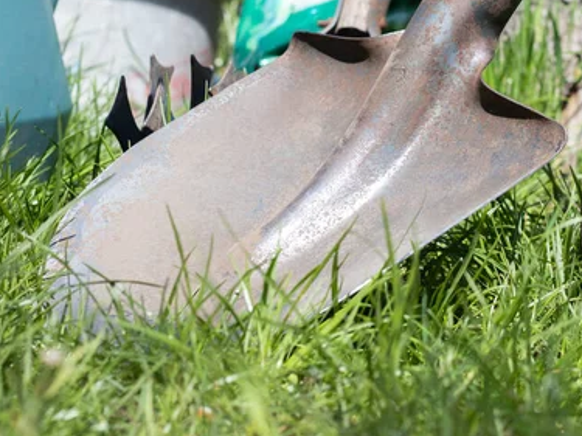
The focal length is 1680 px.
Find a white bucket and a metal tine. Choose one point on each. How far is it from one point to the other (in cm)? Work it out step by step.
White bucket: pixel (140, 16), depth ≈ 179.0 cm
Metal tine: pixel (124, 120), depth ≈ 133.9 cm
Offset in the image plane ≈ 14.2 cm
Depth offset = 179.0 − 133.9 = 45.1 cm
Total distance = √(offset in the image plane² + depth offset²) = √(14.2² + 45.1²) = 47.3 cm
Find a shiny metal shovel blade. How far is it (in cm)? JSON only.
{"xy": [280, 165], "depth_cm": 124.8}
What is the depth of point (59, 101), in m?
1.363
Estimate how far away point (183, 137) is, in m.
1.240
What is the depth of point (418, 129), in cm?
122.9
